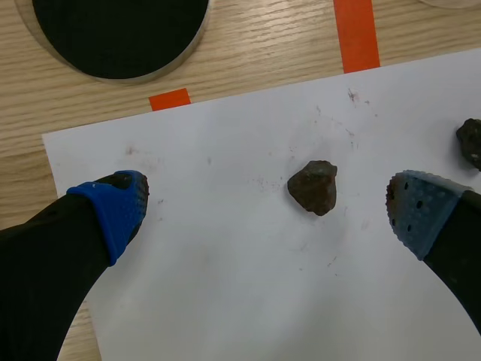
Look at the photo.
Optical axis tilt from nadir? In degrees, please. roughly 5°
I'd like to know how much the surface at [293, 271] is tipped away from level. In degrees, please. roughly 0°
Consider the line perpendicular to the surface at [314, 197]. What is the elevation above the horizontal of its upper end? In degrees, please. roughly 52°
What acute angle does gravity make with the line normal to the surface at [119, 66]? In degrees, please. roughly 29°
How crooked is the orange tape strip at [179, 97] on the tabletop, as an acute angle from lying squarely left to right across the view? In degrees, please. roughly 12°
